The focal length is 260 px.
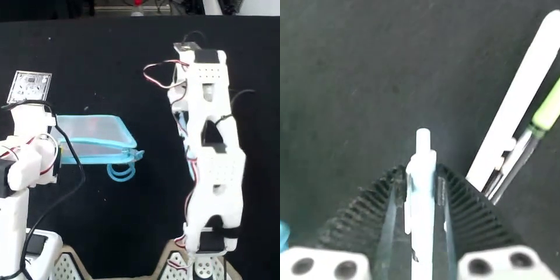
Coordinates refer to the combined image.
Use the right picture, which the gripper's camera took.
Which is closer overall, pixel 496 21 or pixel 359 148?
pixel 496 21

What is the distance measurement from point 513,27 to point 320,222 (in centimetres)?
18.0

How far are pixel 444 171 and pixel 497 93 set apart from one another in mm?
49

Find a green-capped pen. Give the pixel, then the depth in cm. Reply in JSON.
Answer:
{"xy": [546, 113], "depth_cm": 12.8}

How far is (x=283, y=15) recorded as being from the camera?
127 millimetres

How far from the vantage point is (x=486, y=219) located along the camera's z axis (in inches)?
3.67

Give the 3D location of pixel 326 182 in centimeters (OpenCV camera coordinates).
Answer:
(-6.2, 2.8, 17.9)

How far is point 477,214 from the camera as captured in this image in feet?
0.31

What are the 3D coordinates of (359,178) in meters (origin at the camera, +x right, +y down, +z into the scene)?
(-0.039, 0.025, 0.175)

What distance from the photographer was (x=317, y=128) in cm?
15.8

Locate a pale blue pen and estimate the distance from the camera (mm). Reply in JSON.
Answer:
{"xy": [421, 166], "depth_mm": 120}

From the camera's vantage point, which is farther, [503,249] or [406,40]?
[406,40]

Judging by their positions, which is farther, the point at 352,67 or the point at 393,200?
the point at 352,67

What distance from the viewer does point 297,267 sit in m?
0.07

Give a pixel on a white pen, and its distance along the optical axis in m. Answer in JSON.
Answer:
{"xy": [522, 87], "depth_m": 0.124}

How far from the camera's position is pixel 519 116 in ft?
0.43

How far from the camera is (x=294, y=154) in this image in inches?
6.69

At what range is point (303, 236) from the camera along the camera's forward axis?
0.21m

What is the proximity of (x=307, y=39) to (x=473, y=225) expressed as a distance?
0.12m

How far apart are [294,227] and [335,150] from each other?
0.09 meters
